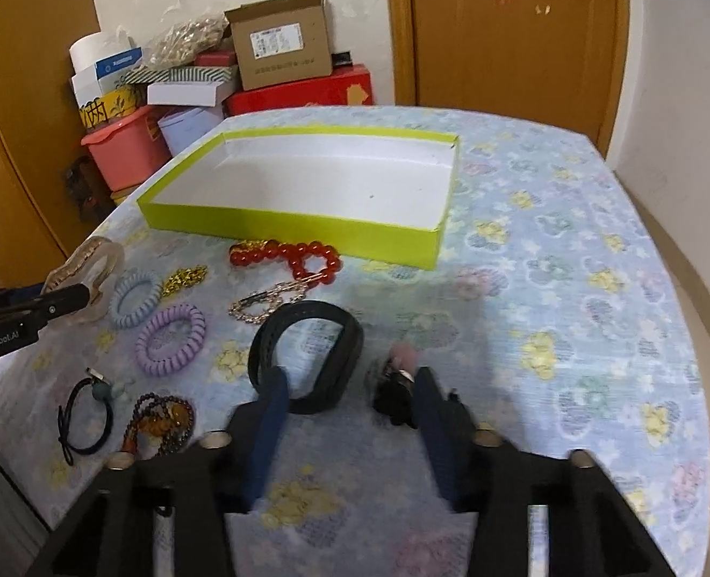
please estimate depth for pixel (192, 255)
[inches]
10
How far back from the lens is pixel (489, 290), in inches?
8
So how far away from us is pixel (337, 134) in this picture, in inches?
13
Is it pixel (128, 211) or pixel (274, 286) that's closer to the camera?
pixel (274, 286)
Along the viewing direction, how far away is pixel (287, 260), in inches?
9
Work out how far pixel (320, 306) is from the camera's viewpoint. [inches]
7
